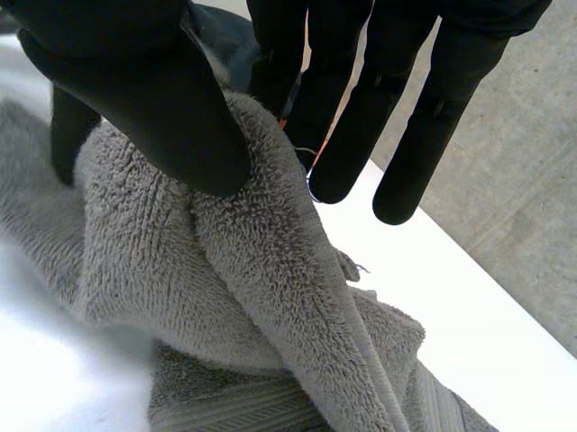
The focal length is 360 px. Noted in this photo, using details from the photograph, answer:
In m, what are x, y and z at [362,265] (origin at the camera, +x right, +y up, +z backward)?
(0.097, -0.065, -0.447)

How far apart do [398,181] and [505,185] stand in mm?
628

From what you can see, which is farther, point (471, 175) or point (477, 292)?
point (471, 175)

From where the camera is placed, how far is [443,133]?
130mm

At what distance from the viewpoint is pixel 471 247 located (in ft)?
2.258

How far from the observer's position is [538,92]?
2.008 feet

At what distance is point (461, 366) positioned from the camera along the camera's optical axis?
383 millimetres

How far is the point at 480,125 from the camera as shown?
68.3 cm

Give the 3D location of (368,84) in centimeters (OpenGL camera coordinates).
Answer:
(3.3, 5.1, -13.9)

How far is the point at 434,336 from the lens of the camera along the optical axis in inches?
15.83

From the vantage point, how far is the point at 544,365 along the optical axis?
1.583 feet

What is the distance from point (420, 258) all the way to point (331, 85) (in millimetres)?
466

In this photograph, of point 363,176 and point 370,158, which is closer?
point 363,176

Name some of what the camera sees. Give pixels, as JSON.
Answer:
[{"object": "towel", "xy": [225, 288]}]

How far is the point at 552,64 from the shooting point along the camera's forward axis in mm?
599

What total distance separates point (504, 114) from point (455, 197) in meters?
0.175

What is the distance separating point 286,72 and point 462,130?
674 mm

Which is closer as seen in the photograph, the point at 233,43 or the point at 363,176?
the point at 233,43
